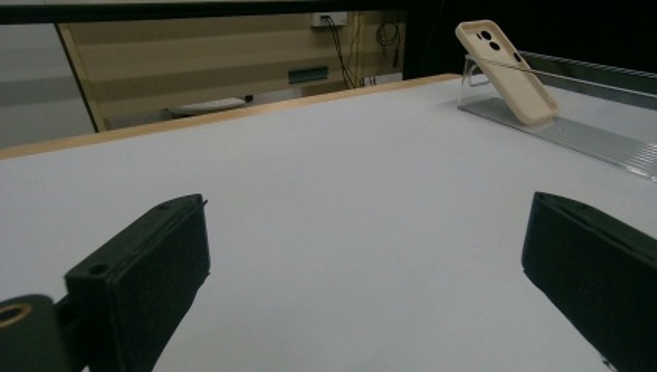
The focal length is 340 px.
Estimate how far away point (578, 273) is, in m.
0.075
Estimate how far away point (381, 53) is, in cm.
174.2
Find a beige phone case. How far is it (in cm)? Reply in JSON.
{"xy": [505, 68], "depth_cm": 46.0}
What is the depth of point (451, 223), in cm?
25.5
